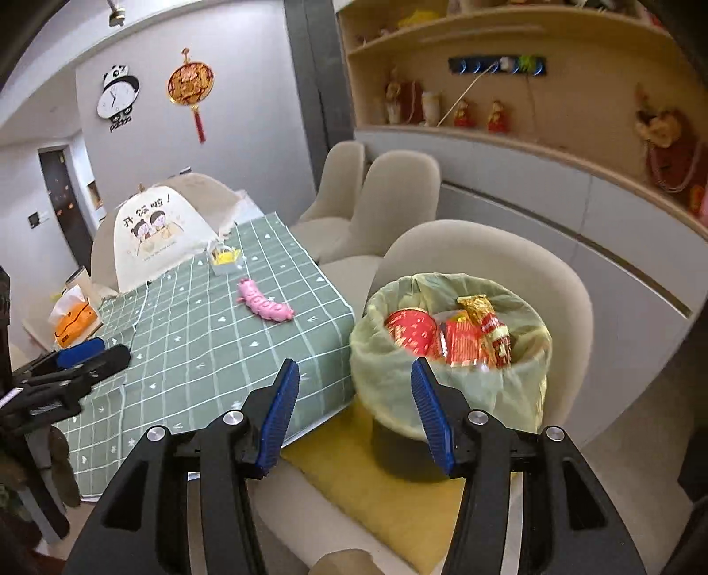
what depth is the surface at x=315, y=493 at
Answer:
Roughly 470 millimetres from the viewpoint.
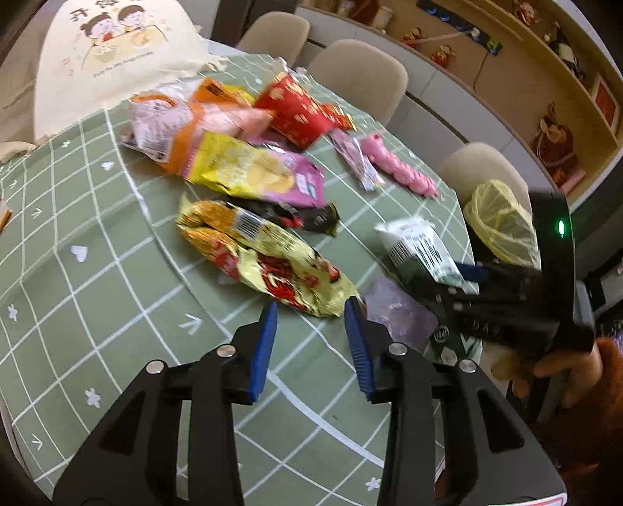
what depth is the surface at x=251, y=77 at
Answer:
Roughly 365 millimetres from the viewpoint.
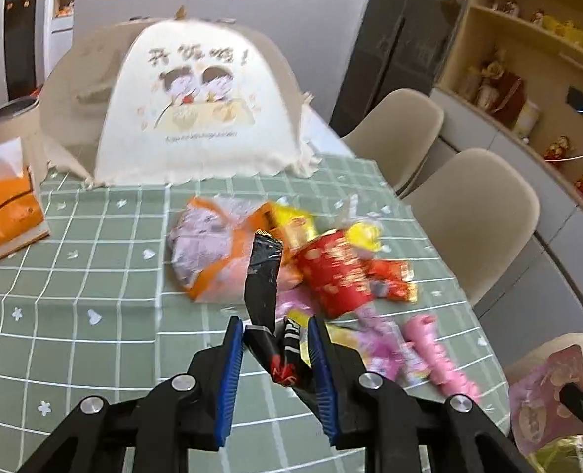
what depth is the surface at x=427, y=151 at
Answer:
Roughly 1119 millimetres from the viewpoint.
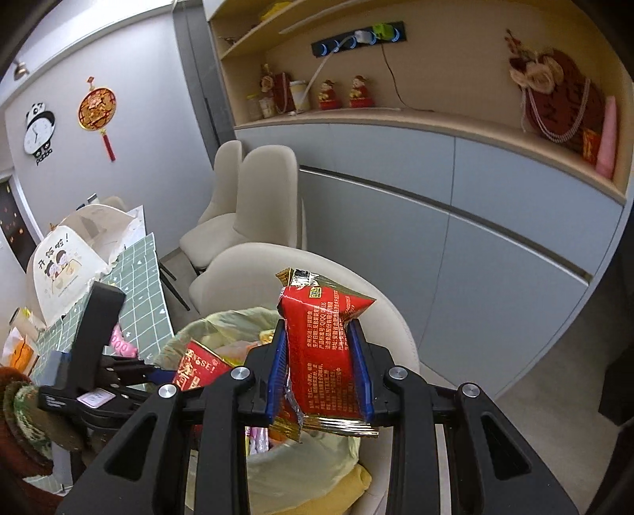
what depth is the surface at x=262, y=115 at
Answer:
Roughly 1158 millimetres from the viewpoint.
